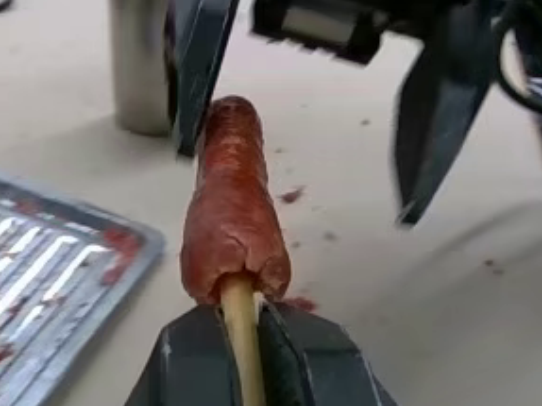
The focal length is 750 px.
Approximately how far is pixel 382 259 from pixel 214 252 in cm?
22.7

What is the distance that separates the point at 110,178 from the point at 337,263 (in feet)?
0.39

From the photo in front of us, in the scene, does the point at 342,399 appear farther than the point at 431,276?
No

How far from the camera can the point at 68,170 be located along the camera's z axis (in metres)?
0.36

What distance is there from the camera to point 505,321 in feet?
1.00

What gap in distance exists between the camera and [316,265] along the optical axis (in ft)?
1.04

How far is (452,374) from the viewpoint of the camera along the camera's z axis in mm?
270

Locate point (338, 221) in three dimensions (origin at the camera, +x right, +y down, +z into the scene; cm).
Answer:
(3.1, 1.0, 35.4)

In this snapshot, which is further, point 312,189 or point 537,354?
point 312,189

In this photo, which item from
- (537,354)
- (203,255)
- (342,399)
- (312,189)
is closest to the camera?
(342,399)

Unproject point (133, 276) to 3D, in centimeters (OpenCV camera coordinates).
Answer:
(-5.3, 2.8, 28.2)

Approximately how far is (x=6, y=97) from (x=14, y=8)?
0.18 meters

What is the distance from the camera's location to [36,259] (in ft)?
0.95

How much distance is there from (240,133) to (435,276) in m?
0.18

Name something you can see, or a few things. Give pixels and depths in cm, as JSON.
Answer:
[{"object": "cup", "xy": [140, 46], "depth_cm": 38.9}]

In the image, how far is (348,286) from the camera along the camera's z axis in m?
0.31

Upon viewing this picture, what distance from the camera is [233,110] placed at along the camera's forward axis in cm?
18.6

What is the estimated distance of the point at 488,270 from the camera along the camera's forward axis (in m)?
0.34
